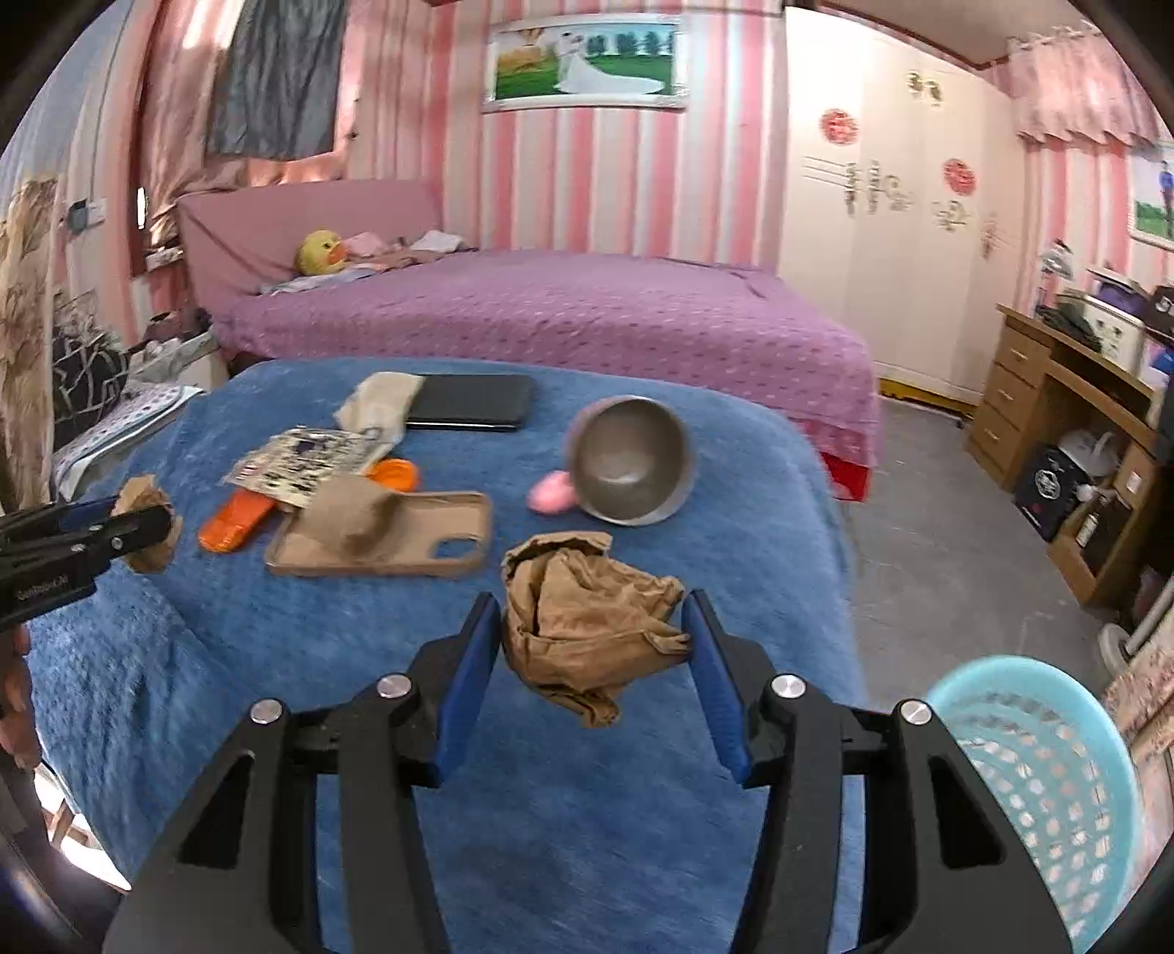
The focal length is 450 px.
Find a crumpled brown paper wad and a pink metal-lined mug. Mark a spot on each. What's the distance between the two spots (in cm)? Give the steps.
Crumpled brown paper wad: at (591, 624), depth ≈ 11.0 cm
Pink metal-lined mug: at (624, 461), depth ≈ 32.5 cm
Offset across the image ≈ 5.6 cm
Depth offset = 32.5 - 11.0 = 21.5 cm
Total distance = sqrt(offset across the image^2 + depth offset^2) = sqrt(5.6^2 + 21.5^2) = 22.2 cm
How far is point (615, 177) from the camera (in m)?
2.360
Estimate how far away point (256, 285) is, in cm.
138.4
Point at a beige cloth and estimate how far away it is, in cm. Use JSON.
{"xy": [378, 404], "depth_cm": 37.2}
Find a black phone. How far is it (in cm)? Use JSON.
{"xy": [469, 404], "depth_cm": 40.1}
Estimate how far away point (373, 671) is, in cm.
18.7
